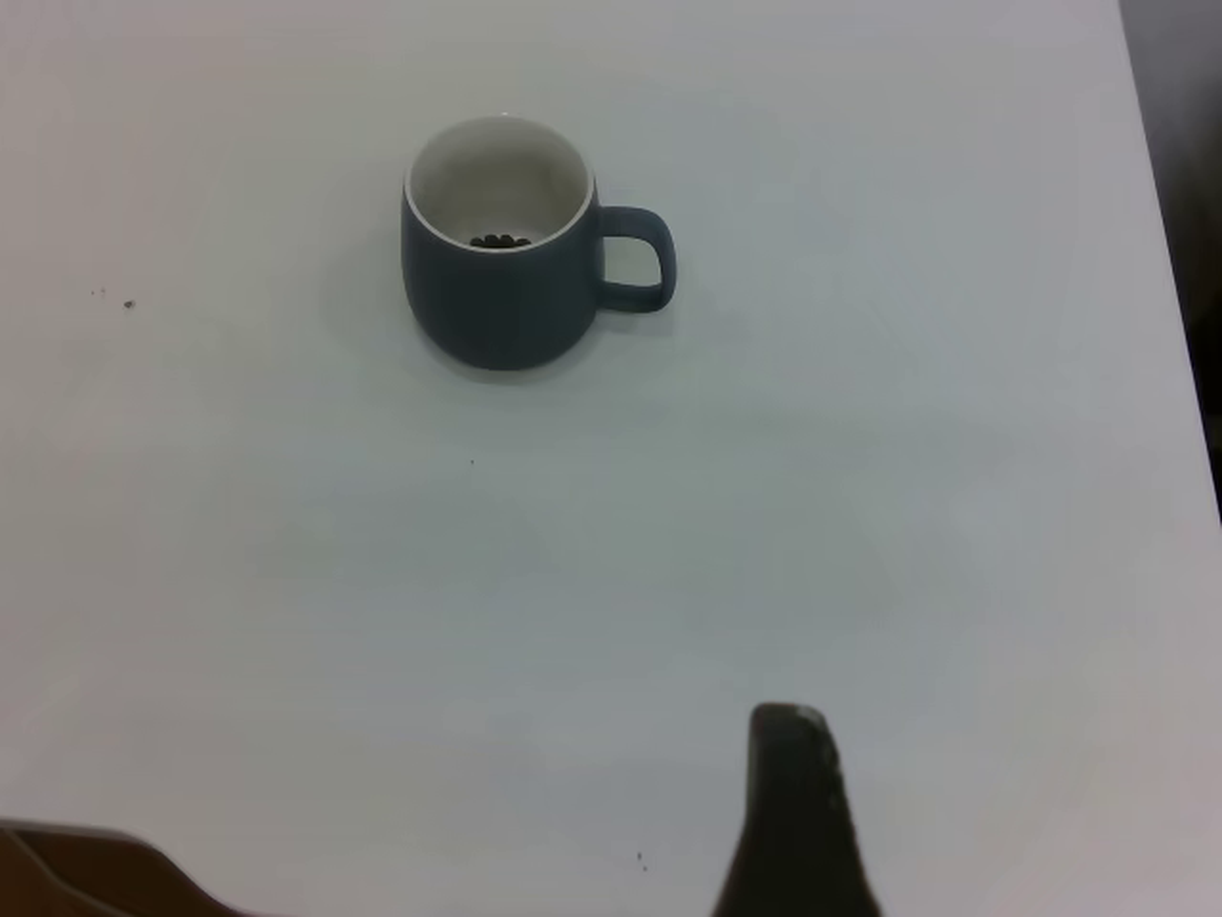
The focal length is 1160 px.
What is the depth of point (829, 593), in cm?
51.1
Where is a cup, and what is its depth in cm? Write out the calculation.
Pixel: (503, 268)
Edges: (469, 120), (574, 343)
Size in the image = √((574 - 469)² + (343 - 120)²) = 246 px
Actual size ≈ 11.6 cm
Distance from the camera = focal length × actual size / size in the image = 1160 × 11.6 / 246 = 54.7 cm
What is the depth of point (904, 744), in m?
0.479
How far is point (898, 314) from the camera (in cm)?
58.6
